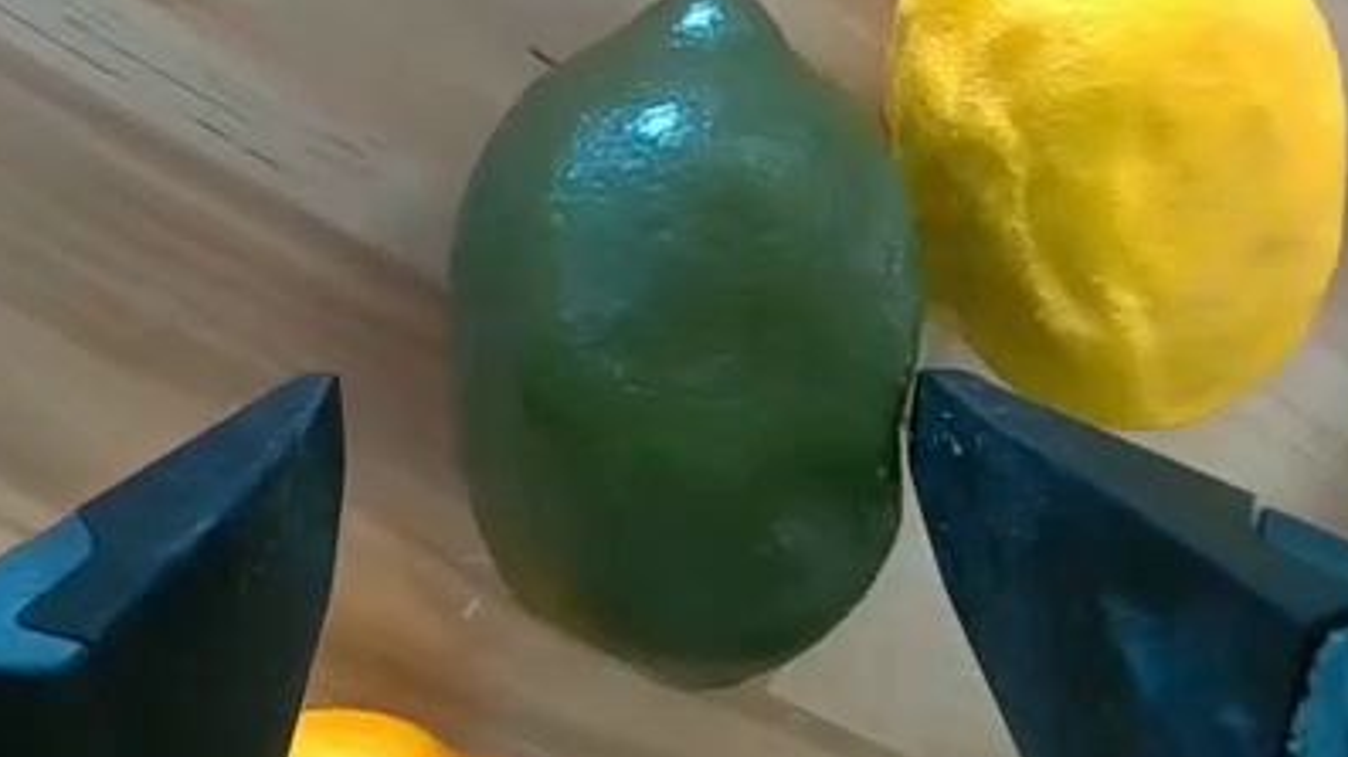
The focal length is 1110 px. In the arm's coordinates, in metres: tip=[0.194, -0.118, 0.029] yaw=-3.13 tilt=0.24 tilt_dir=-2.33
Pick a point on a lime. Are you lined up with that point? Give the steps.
Lime: pixel (690, 337)
Spot straight below the gripper: (652, 419)
Offset right in the image ≈ 0.003 m
Offset up in the image ≈ 0.010 m
Image right, in the arm's axes = (cos(yaw), sin(yaw)) = (cos(-3.13), sin(-3.13)) = (-1.000, -0.012)
Image up, in the arm's axes = (-sin(yaw), cos(yaw)) = (0.012, -1.000)
Move = offset right × image right + offset up × image up = 0.003 × (-1.000, -0.012) + 0.010 × (0.012, -1.000) = (-0.003, -0.010) m
Target = tip + move = (0.194, -0.118) + (-0.003, -0.010) = (0.191, -0.128) m
Length of the move = √((-0.003)² + (-0.010)²) = 0.010 m
Lined up (within 0.02 m)? 0.010 < 0.02, so yes
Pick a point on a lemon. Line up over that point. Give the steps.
Lemon: pixel (1118, 151)
Spot straight below the gripper: (652, 419)
Offset right in the image ≈ 0.049 m
Offset up in the image ≈ 0.026 m
Image right, in the arm's axes = (cos(yaw), sin(yaw)) = (cos(-3.13), sin(-3.13)) = (-1.000, -0.012)
Image up, in the arm's axes = (-sin(yaw), cos(yaw)) = (0.012, -1.000)
Move = offset right × image right + offset up × image up = 0.049 × (-1.000, -0.012) + 0.026 × (0.012, -1.000) = (-0.049, -0.027) m
Target = tip + move = (0.194, -0.118) + (-0.049, -0.027) = (0.145, -0.145) m
Length of the move = √((-0.049)² + (-0.027)²) = 0.056 m
Lined up already (within 0.02 m)? 0.056 ≥ 0.02, so no
